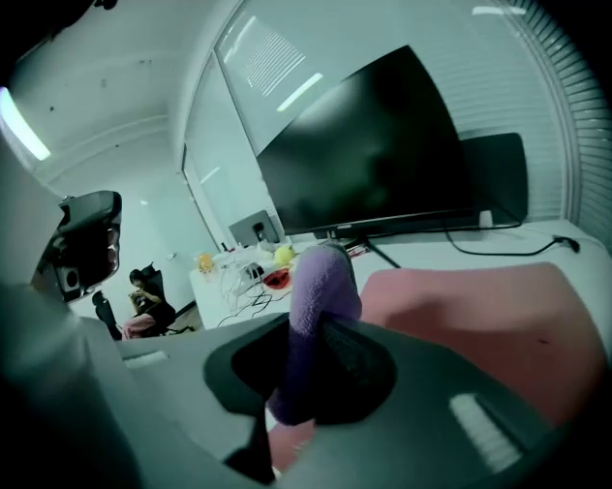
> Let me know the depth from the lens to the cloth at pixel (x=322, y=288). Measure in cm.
~9.8 centimetres
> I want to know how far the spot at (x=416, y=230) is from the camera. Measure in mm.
~422 millimetres
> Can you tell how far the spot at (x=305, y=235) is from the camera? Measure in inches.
~31.4 inches
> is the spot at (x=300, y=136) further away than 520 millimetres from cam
No
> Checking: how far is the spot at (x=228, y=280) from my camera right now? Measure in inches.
~26.6 inches
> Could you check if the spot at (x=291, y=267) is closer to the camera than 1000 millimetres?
Yes
